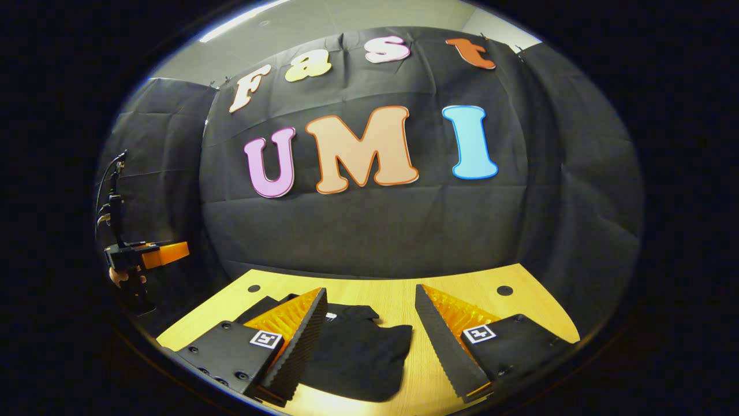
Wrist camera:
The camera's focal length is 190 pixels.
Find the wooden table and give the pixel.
<398, 301>

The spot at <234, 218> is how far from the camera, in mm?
755 mm.

